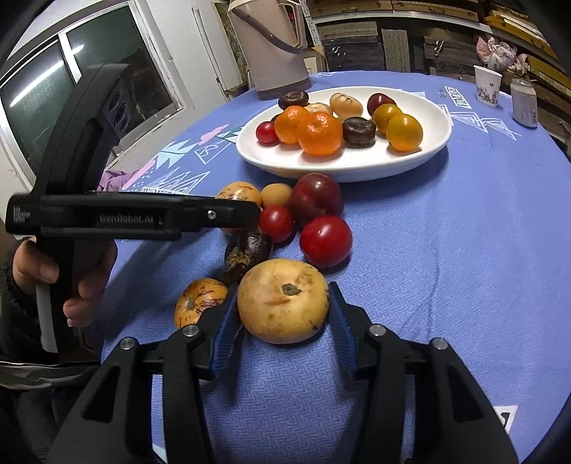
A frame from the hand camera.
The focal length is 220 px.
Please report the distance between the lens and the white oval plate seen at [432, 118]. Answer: 19.0 centimetres
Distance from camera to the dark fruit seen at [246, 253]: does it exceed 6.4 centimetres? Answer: yes
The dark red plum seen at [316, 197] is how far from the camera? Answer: 14.1 centimetres
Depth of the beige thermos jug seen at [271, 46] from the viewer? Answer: 39.0 centimetres
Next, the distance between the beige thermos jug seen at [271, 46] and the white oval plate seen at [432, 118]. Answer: 43.1 centimetres
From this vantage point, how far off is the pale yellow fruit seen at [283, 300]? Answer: 9.6 centimetres
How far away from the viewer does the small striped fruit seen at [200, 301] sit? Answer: 11.6 centimetres
